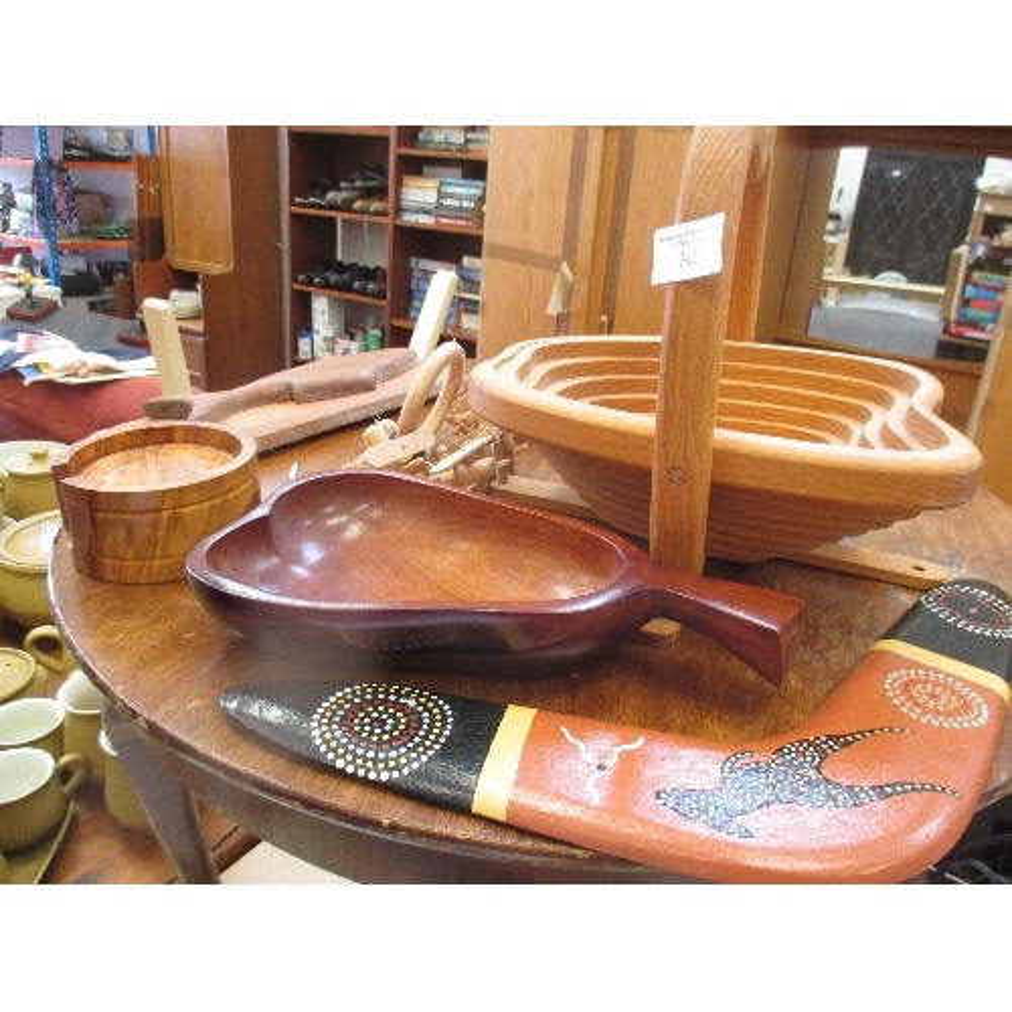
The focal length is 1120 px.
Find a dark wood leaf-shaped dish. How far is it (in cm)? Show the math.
Location: (460, 577)
Endpoints: (193, 553), (794, 620)
Span in the image = √((794 − 193)² + (620 − 553)²) = 605 px
Physical span ≈ 32.1 cm
Distance from the camera = focal length × physical span / span in the image = 1120 × 32.1 / 605 = 59.4 cm
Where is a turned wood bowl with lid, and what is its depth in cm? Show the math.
Location: (152, 494)
Endpoints: (67, 531), (256, 452)
Span in the image = √((256 − 67)² + (531 − 452)²) = 205 px
Physical span ≈ 11.2 cm
Distance from the camera = focal length × physical span / span in the image = 1120 × 11.2 / 205 = 61.2 cm
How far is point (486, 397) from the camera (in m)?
0.63
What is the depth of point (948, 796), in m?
0.47
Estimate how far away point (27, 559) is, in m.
0.93
